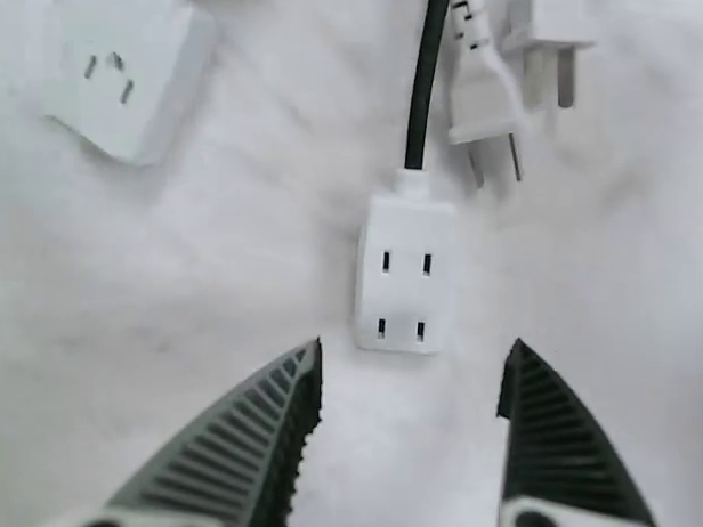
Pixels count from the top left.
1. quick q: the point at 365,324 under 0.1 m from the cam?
No
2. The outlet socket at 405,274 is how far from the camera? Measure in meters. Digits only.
0.153
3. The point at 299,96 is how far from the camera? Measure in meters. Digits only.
0.139
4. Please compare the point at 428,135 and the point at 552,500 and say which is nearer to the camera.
point at 552,500
